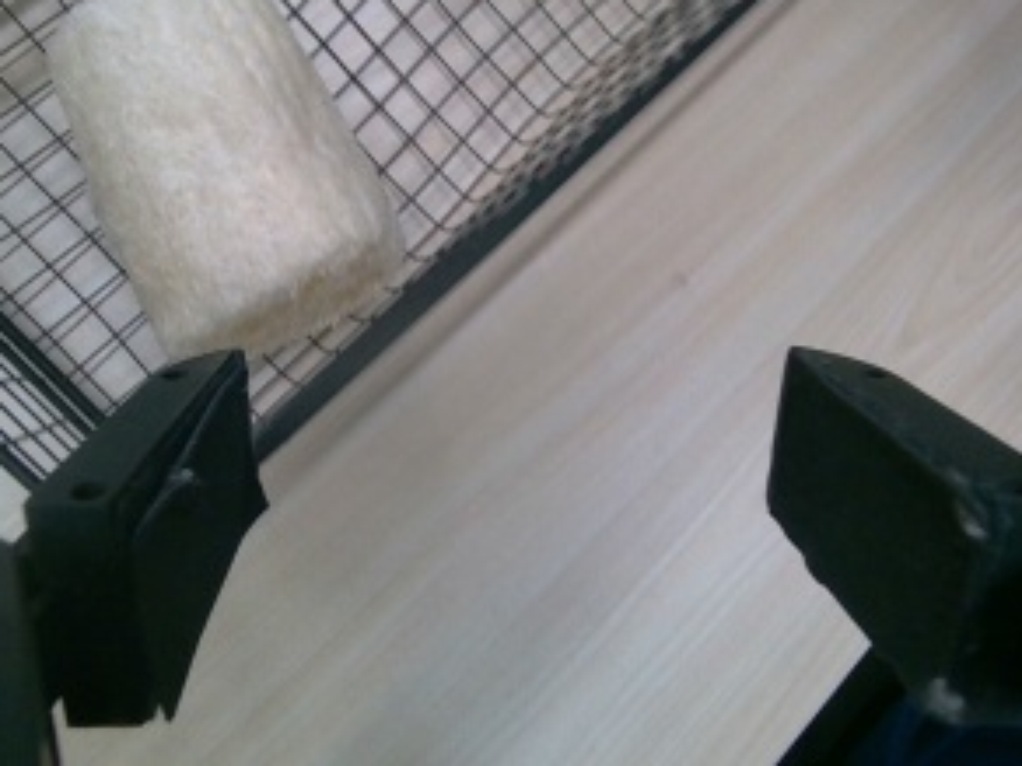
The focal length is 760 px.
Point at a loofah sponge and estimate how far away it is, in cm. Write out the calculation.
Pixel: (236, 190)
Edge pixels: (95, 208), (336, 112)
Span in pixels = √((336 - 95)² + (208 - 112)²) = 259 px
Physical span ≈ 5.7 cm
Distance = focal length × physical span / span in pixels = 760 × 5.7 / 259 = 16.7 cm
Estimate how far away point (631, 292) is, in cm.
25.5
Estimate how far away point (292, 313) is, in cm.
16.3
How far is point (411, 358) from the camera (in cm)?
23.3
